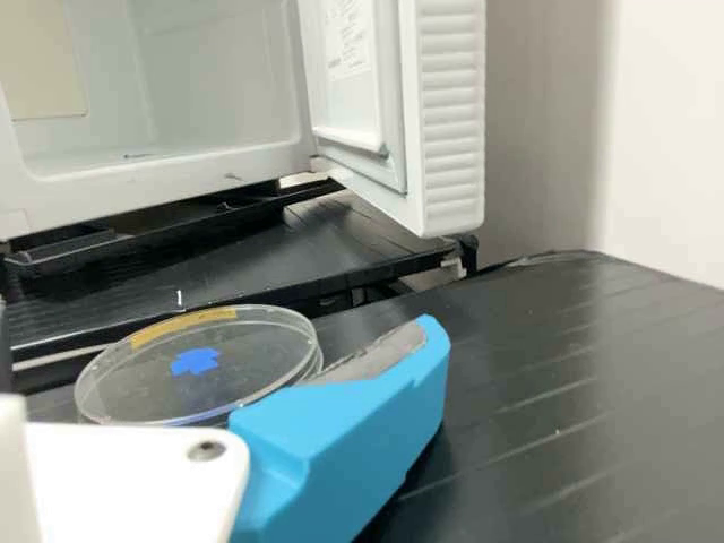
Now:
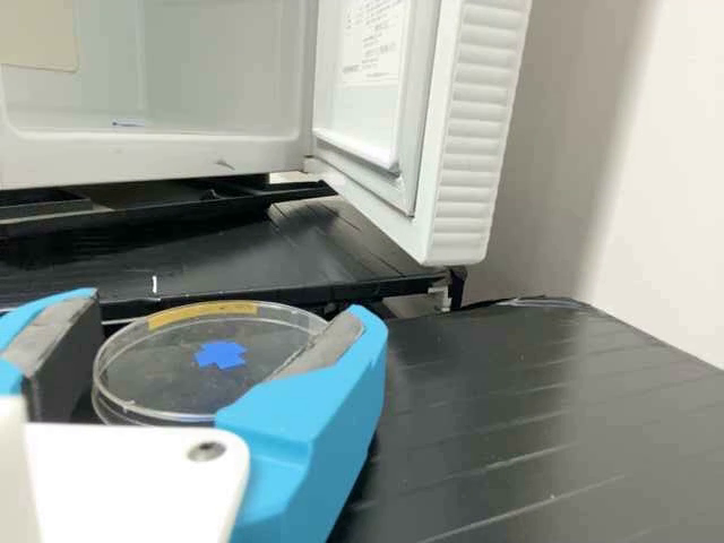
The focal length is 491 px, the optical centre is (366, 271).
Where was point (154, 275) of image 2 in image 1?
[178, 290]
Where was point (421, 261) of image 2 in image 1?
[420, 235]
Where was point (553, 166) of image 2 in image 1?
[547, 121]
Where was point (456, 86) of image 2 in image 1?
[424, 59]
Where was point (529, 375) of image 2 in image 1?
[538, 326]
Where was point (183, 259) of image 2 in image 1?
[205, 271]
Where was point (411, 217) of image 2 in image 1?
[405, 194]
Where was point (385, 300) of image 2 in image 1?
[401, 279]
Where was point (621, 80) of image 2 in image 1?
[597, 23]
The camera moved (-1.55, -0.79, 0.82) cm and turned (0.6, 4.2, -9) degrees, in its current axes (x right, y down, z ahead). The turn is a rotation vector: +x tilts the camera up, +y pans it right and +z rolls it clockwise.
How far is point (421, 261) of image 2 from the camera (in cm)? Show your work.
Match in image 1: (420, 235)
Lens distortion: small
Corrected for the turn = (420, 235) rotated by (-0.6, -4.2, 9) degrees = (388, 246)
Disparity in x = 388 - 421 = -33 px
Pixels from centre = 388 - 366 = 22 px
Depth = (focal length * move right - pixels from centre * move ahead) / disparity = (491 * (-1.55) - 22 * 0.82) / (-33) = (-761.05 - 18.04) / (-33) = -779.09 / (-33) = 23.6 cm
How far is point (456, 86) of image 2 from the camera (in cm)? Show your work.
Match in image 1: (424, 59)
Lens distortion: small
Corrected for the turn = (424, 59) rotated by (-0.6, -4.2, 9) degrees = (419, 75)
Disparity in x = 419 - 456 = -37 px
Pixels from centre = 419 - 366 = 53 px
Depth = (focal length * move right - pixels from centre * move ahead) / disparity = (491 * (-1.55) - 53 * 0.82) / (-37) = (-761.05 - 43.46) / (-37) = -804.51 / (-37) = 21.7 cm
